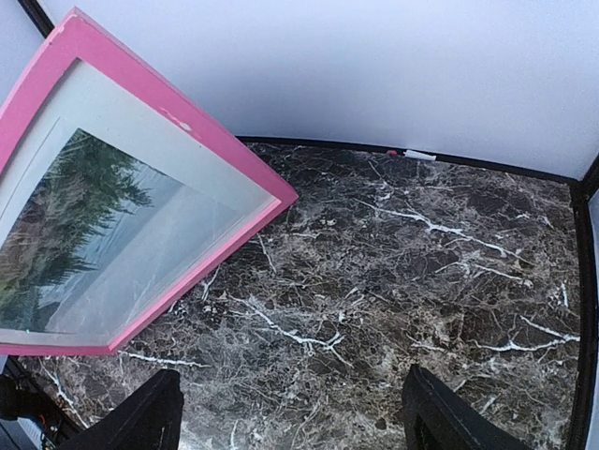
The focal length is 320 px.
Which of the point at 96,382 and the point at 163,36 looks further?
the point at 163,36

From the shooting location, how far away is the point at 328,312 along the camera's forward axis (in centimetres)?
46.6

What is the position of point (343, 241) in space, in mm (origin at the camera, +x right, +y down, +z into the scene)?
(87, 26, 520)

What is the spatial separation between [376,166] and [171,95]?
44.7 centimetres

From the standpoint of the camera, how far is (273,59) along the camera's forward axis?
0.521m

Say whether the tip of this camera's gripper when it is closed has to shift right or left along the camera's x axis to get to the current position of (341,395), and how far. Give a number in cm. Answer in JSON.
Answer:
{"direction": "right", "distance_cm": 6.9}

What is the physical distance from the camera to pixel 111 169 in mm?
231

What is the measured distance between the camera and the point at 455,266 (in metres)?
0.449

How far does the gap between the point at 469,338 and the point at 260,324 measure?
315 millimetres

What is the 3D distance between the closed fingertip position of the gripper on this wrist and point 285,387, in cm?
37.5

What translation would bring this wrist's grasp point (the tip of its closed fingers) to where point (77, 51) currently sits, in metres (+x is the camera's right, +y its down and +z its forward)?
(-0.127, -0.155, 0.048)

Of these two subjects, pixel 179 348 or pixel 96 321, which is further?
pixel 179 348

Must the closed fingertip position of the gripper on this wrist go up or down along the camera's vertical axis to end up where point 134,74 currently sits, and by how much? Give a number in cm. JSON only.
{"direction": "up", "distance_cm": 15.2}

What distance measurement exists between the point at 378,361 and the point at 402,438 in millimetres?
117

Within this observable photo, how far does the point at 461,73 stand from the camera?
1.366 ft

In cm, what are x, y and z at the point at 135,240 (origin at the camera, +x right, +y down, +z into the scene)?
(-16.7, 1.6, 31.7)

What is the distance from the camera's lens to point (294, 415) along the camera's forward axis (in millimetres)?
398

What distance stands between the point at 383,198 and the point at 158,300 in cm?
40.6

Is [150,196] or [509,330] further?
[509,330]

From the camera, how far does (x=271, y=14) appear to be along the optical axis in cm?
44.1

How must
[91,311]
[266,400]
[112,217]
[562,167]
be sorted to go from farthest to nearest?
[562,167]
[266,400]
[91,311]
[112,217]

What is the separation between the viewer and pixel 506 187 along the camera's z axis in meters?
0.488

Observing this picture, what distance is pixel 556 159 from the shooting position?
45.8 cm

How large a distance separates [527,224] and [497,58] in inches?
10.88

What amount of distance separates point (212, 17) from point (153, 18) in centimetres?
13.8

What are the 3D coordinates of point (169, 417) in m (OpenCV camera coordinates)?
(-0.038, 0.059, 0.083)

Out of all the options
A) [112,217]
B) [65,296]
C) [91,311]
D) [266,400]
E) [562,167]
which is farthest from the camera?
[562,167]
